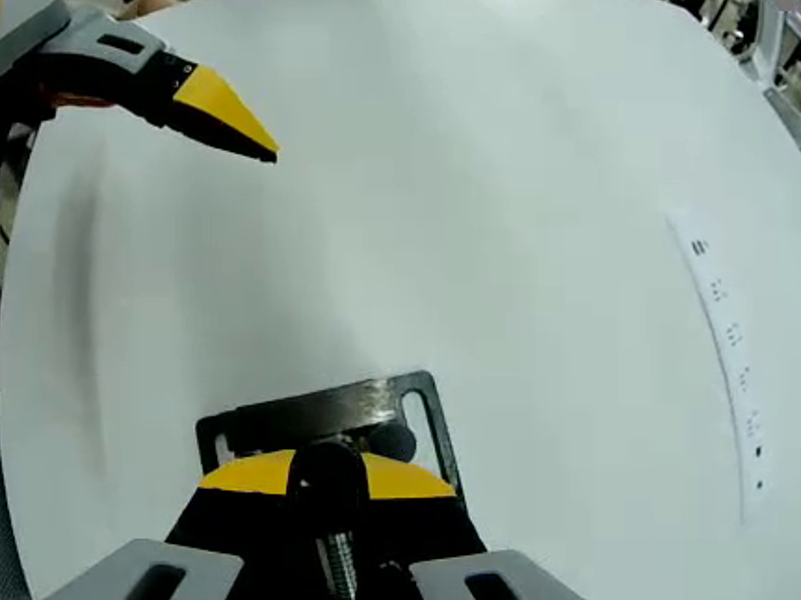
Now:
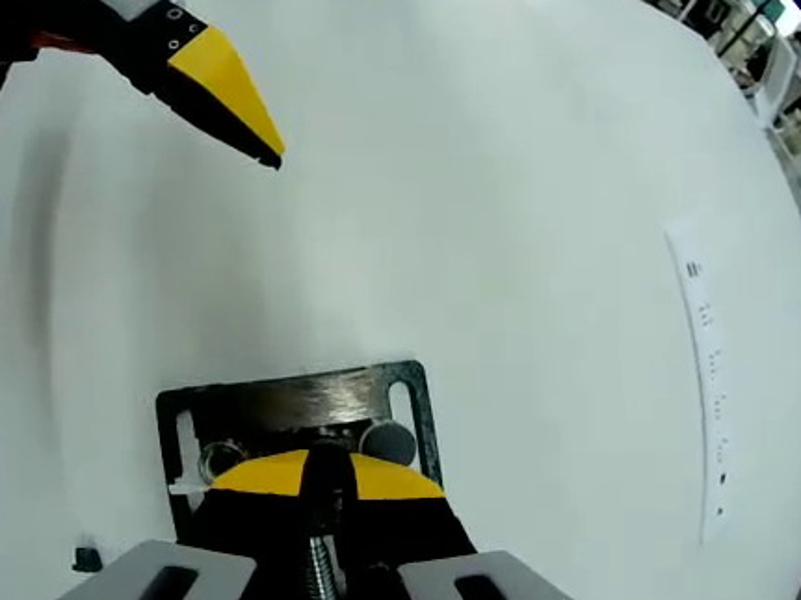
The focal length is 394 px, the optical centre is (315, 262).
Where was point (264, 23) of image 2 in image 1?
[262, 74]
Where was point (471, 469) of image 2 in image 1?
[490, 467]
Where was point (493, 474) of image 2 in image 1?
[512, 470]
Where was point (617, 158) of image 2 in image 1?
[610, 154]
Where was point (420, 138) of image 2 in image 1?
[415, 166]
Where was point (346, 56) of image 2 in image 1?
[340, 97]
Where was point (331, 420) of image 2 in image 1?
[346, 429]
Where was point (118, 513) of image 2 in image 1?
[165, 532]
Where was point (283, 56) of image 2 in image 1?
[282, 105]
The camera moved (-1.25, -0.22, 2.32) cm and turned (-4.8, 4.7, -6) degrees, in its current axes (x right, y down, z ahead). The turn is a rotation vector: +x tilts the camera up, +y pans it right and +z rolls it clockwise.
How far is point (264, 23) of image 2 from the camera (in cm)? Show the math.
Same point in image 1: (262, 74)
Lens distortion: too large to triangulate
Depth ~ 28.2 cm
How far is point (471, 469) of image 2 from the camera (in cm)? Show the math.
Same point in image 1: (490, 467)
Lens distortion: too large to triangulate
Depth ~ 17.8 cm
